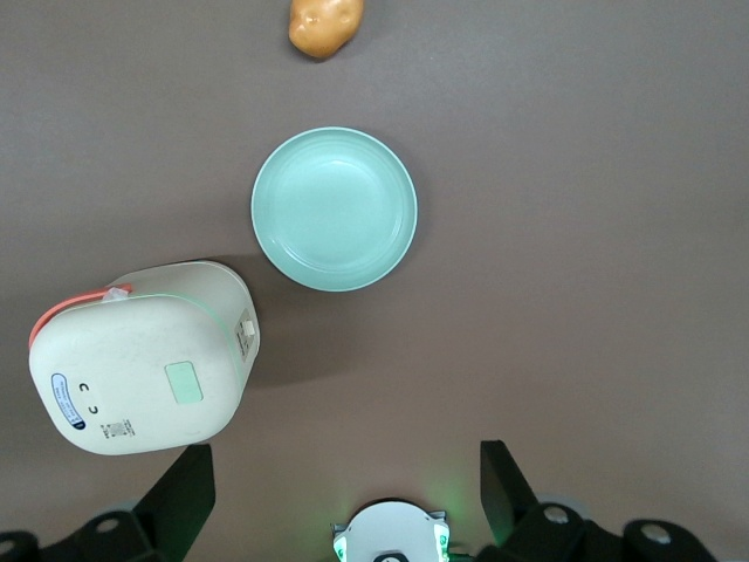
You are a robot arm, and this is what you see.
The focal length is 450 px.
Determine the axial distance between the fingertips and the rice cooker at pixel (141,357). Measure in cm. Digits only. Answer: 25.9
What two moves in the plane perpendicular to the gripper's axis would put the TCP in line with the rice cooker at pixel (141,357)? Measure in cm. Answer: 21.5 left, 5.1 down
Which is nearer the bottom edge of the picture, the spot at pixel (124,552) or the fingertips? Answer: the spot at pixel (124,552)
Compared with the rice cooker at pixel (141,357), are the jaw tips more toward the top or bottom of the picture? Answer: bottom
